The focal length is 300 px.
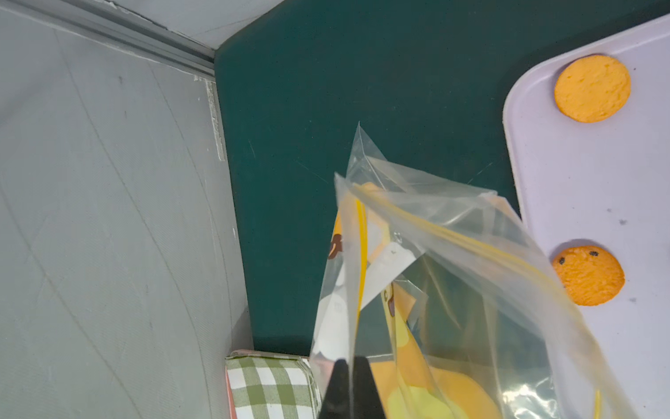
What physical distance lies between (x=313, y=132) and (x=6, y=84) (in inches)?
11.48

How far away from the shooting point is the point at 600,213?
201 mm

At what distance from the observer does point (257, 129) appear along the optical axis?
0.390 metres

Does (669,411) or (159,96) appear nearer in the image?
(669,411)

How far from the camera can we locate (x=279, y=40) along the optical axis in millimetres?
363

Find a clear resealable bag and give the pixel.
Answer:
[435, 286]

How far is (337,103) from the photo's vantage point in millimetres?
321

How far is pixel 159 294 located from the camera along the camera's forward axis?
14.92 inches

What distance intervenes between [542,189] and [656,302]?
0.097 metres

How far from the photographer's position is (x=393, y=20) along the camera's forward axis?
0.928ft

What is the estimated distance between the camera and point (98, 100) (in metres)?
0.358

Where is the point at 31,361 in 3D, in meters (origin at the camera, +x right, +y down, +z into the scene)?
(-0.279, 0.132, 0.289)

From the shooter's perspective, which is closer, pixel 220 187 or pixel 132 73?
pixel 132 73

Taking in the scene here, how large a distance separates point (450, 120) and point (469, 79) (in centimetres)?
3.4

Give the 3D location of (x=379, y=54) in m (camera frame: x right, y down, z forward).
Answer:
(0.044, -0.143, 0.293)

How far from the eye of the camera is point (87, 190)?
0.339 m

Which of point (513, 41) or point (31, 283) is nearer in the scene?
point (513, 41)

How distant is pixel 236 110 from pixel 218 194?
0.399 feet
